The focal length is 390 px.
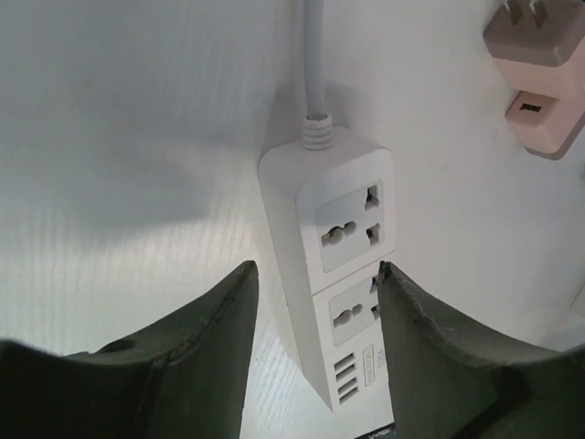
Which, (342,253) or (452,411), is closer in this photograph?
(452,411)

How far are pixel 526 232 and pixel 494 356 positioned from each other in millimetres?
314

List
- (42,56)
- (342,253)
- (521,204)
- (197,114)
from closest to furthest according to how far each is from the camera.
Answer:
1. (42,56)
2. (197,114)
3. (342,253)
4. (521,204)

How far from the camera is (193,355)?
0.235 feet

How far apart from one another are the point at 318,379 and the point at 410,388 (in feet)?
0.447

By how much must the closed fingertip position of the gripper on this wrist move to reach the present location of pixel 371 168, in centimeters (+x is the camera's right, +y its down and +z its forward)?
(2.2, -3.9, 0.6)

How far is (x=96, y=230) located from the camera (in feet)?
0.470

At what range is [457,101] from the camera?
0.683 ft

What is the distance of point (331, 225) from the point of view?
0.156 metres

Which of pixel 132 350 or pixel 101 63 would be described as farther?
pixel 101 63

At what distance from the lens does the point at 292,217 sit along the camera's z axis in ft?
0.498

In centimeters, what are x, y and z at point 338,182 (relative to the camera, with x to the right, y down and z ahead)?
(1.8, -1.4, 14.9)

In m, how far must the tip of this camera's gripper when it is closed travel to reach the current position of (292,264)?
0.027

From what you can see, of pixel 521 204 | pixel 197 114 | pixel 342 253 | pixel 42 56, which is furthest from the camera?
pixel 521 204

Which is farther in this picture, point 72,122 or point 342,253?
point 342,253

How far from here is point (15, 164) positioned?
0.123 meters

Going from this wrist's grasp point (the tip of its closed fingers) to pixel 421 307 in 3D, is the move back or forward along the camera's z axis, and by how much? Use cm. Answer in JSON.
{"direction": "back", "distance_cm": 5.5}

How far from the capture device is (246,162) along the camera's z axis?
0.529ft

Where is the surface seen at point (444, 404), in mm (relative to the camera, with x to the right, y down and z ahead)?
(26, 31, 64)

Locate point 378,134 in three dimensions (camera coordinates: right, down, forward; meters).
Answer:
(0.043, -0.041, 0.190)

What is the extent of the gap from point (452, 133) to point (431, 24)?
6.4 cm

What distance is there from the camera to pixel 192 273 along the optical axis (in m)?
0.171

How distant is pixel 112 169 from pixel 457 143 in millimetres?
182

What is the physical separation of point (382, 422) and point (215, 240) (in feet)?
0.842

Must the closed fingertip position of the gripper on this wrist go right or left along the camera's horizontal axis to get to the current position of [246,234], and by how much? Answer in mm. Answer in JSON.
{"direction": "left", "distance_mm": 30}

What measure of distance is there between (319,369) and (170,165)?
13.0 cm

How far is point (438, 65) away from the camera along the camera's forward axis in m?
0.190
